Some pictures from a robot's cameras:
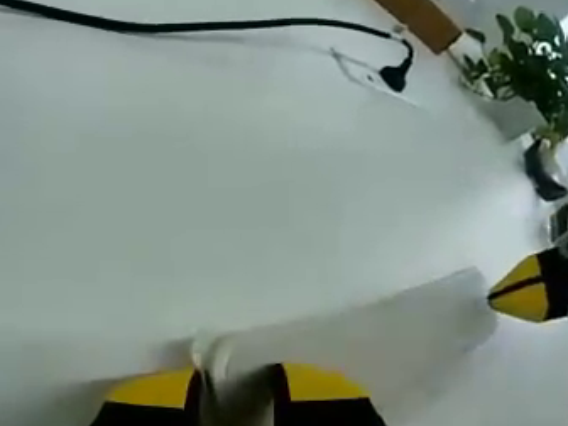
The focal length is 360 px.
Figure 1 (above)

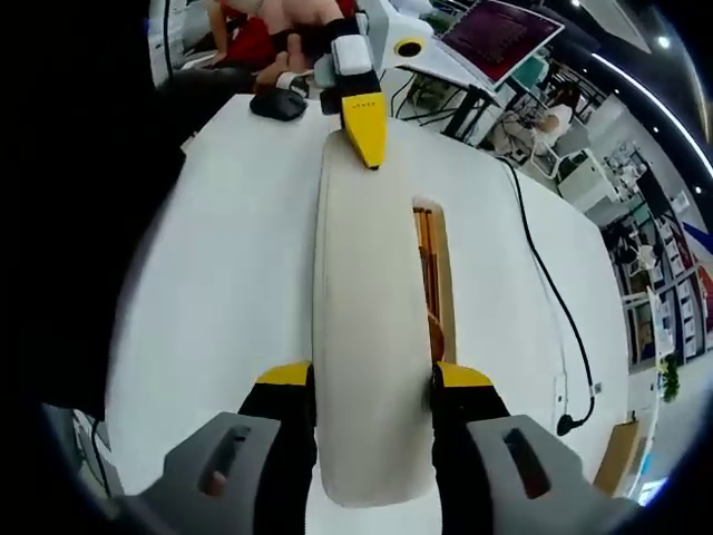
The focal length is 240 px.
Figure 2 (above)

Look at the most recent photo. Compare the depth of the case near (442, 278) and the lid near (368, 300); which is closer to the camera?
the lid
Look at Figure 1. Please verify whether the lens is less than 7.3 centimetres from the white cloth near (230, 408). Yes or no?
no
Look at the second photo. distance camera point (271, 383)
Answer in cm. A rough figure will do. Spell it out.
eight centimetres
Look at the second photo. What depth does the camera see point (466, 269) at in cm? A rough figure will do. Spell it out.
twenty-seven centimetres
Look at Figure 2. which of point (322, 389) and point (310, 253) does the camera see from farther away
point (310, 253)
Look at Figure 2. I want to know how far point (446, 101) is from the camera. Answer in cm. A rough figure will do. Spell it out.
one hundred eighty-one centimetres
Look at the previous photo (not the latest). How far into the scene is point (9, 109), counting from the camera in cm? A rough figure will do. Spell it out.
thirteen centimetres
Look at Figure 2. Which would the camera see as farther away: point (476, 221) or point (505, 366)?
point (476, 221)
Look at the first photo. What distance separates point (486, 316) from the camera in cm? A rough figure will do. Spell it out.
twenty-five centimetres
